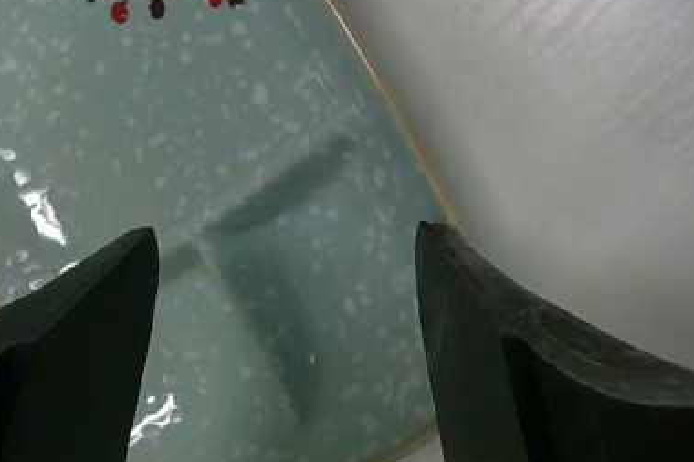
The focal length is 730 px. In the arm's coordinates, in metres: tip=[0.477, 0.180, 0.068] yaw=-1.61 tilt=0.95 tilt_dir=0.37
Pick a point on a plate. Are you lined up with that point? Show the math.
Plate: pixel (145, 75)
Where the gripper would land if it went straight down: (332, 233)
Offset right in the image: about -0.052 m
Offset up in the image: about 0.038 m
Image right, in the arm's axes = (cos(yaw), sin(yaw)) = (cos(-1.61), sin(-1.61)) = (-0.039, -0.999)
Image up, in the arm's axes = (-sin(yaw), cos(yaw)) = (0.999, -0.039)
Move = offset right * image right + offset up * image up = -0.052 * (-0.039, -0.999) + 0.038 * (0.999, -0.039) = (0.040, 0.050) m
New position = tip + move = (0.477, 0.180) + (0.040, 0.050) = (0.517, 0.230) m
Length of the move = sqrt(0.040^2 + 0.050^2) = 0.064 m
Lined up (within 0.02 m)? 0.064 >= 0.02, so no
